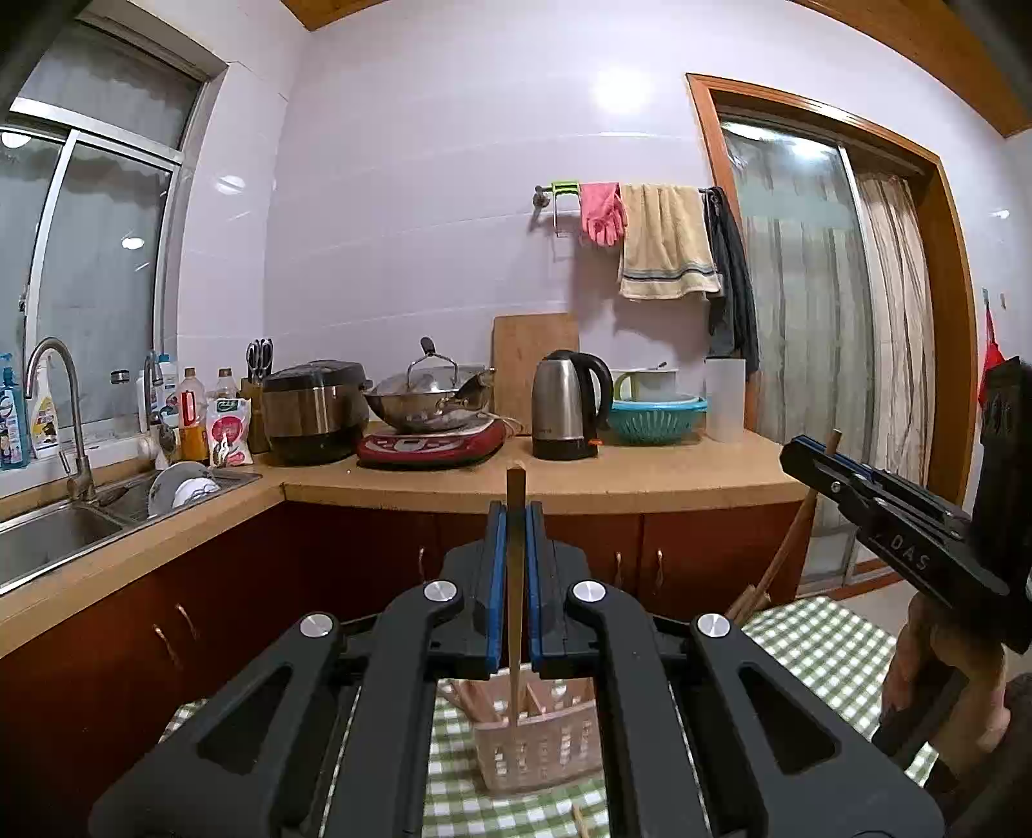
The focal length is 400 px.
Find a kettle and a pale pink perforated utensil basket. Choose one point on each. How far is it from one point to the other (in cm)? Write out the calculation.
Kettle: pixel (564, 417), depth ~ 85.2 cm
Pale pink perforated utensil basket: pixel (553, 743), depth ~ 24.9 cm
Difference across the image ~ 28.2 cm
Depth difference = 85.2 - 24.9 = 60.3 cm
Straight-line distance = sqrt(difference across the image**2 + depth difference**2) = sqrt(28.2**2 + 60.3**2) = 66.6 cm
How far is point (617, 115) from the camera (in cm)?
105.7
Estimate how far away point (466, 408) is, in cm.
92.4
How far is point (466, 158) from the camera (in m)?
1.152
